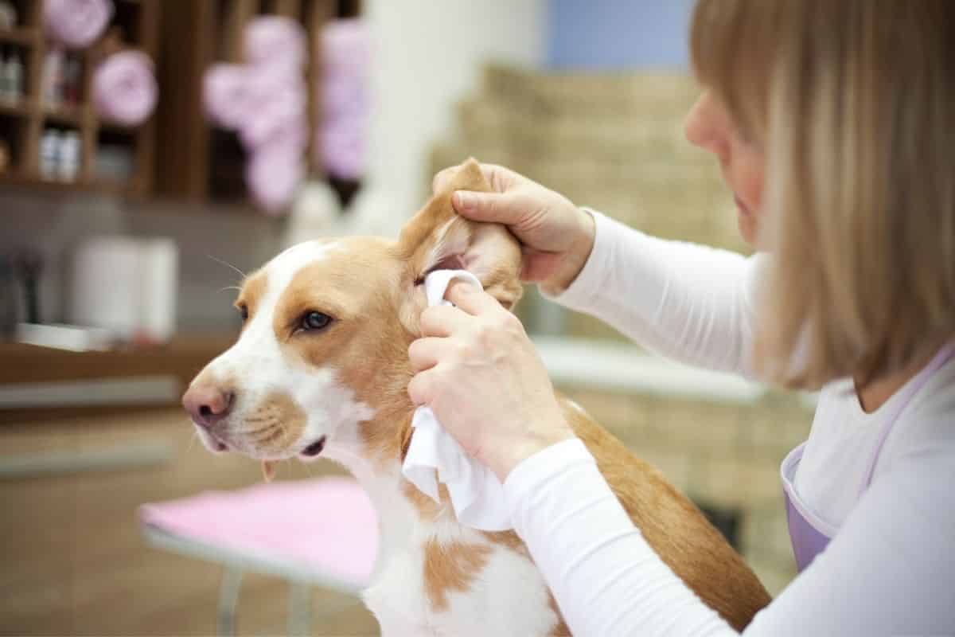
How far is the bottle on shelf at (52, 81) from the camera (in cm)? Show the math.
Edge pixels: (53, 49), (51, 107)
Physical size ≈ 16.0 cm
Apparent size = √((53 − 51)² + (107 − 49)²) = 58 px
Focal length ≈ 910 px
Distance from the camera = focal length × physical size / apparent size = 910 × 16.0 / 58 = 251.0 cm
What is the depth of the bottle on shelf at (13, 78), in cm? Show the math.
Edge pixels: (12, 52), (12, 103)
Physical size ≈ 13.6 cm
Apparent size = 103 − 52 = 51 px
Distance from the camera = focal length × physical size / apparent size = 910 × 13.6 / 51 = 242.7 cm
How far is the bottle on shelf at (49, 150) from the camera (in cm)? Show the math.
Edge pixels: (51, 128), (46, 179)
Physical size ≈ 14.2 cm
Apparent size = √((51 − 46)² + (179 − 128)²) = 51 px
Distance from the camera = focal length × physical size / apparent size = 910 × 14.2 / 51 = 253.4 cm
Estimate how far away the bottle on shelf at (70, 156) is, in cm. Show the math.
Edge pixels: (69, 130), (68, 182)
Physical size ≈ 14.6 cm
Apparent size = √((69 − 68)² + (182 − 130)²) = 52 px
Distance from the camera = focal length × physical size / apparent size = 910 × 14.6 / 52 = 255.5 cm
